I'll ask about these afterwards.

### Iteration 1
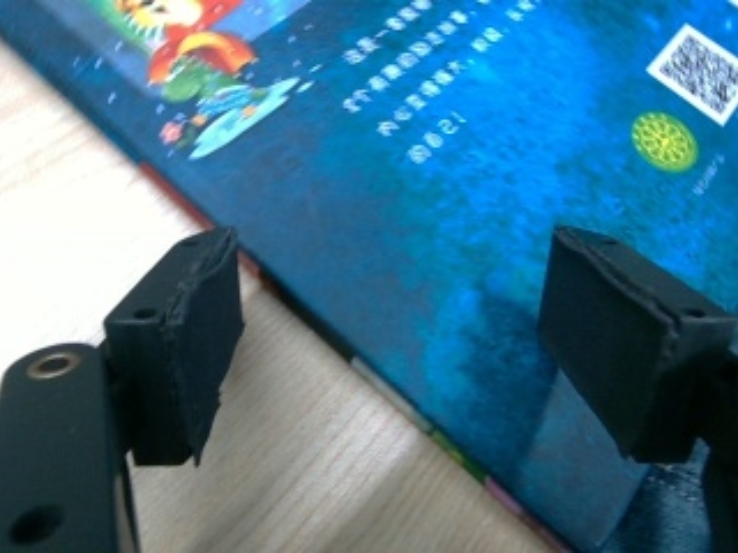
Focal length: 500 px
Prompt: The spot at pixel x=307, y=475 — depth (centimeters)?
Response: 10 cm

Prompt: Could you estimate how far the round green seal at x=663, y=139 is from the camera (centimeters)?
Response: 13 cm

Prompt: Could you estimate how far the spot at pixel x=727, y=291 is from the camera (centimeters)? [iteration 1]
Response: 11 cm

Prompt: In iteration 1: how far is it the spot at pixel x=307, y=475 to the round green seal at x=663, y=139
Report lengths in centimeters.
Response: 12 cm


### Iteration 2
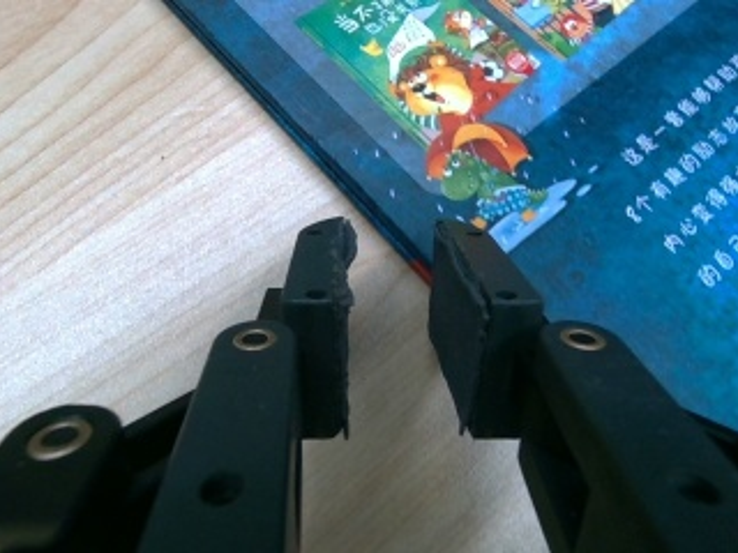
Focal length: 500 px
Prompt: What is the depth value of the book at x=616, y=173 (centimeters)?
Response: 12 cm

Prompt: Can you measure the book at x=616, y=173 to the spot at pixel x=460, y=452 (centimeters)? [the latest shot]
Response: 7 cm

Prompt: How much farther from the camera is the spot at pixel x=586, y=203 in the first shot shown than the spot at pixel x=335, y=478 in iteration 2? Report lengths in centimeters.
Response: 2 cm

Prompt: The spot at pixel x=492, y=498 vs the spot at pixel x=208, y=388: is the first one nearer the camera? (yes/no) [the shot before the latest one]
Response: no

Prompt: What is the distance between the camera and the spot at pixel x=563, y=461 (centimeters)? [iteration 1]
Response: 10 cm

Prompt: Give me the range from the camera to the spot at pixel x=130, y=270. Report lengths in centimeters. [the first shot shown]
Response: 11 cm

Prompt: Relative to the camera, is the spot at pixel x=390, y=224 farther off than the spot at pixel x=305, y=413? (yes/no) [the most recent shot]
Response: yes

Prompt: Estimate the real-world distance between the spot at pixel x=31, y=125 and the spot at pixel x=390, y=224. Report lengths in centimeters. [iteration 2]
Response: 9 cm

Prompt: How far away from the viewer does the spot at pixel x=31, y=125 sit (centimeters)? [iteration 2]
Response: 12 cm

